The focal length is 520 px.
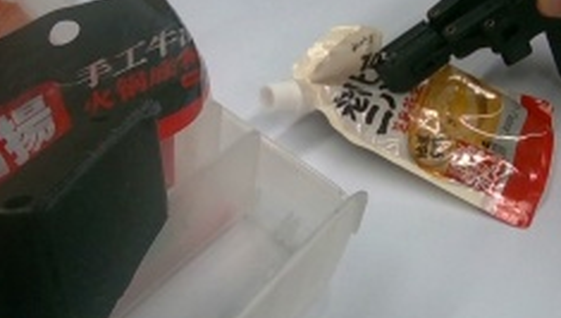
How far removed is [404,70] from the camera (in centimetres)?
29.0

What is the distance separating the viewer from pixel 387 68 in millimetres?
289

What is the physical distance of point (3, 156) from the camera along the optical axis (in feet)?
0.474

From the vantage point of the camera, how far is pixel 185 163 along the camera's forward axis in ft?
0.801

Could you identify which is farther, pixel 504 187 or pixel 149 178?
pixel 504 187

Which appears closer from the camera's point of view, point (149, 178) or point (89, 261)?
point (89, 261)

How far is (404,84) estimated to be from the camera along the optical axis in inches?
11.69

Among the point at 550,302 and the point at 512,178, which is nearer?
the point at 550,302

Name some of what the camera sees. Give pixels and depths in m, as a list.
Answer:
- black-and-red packet [60,113]: 0.155 m

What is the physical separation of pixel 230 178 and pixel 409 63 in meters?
0.127

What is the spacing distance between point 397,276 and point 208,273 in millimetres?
90

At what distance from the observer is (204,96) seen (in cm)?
19.9

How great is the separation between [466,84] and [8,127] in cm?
25.9

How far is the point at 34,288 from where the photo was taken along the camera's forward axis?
66mm

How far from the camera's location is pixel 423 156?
0.285 metres

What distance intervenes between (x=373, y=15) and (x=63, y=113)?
0.935 feet

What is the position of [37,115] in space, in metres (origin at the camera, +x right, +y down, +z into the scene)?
(-0.065, -0.012, 0.149)

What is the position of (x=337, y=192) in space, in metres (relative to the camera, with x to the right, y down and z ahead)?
(0.025, 0.014, 0.216)
